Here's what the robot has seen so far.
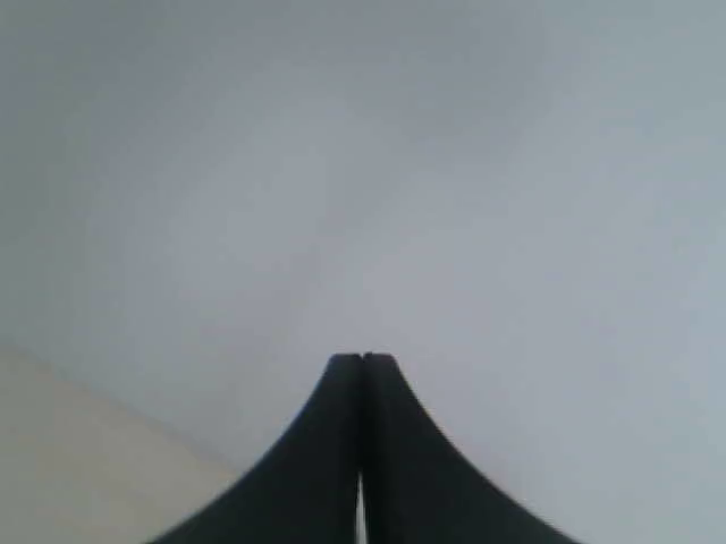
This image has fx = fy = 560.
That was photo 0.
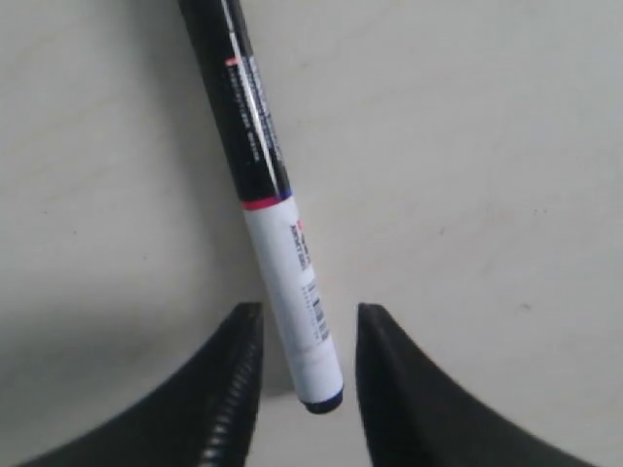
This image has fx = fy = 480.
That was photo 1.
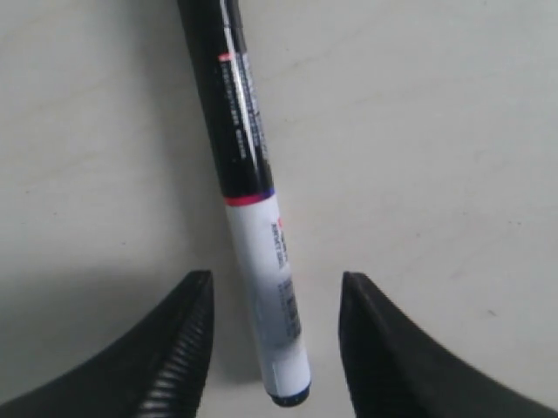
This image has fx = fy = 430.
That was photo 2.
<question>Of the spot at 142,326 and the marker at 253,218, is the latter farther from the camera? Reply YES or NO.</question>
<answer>YES</answer>
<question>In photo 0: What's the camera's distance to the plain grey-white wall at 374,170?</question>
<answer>Approx. 59.2 cm</answer>
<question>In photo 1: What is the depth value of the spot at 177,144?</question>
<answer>Approx. 13.3 cm</answer>
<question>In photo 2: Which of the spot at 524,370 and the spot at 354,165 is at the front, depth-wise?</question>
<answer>The spot at 354,165</answer>
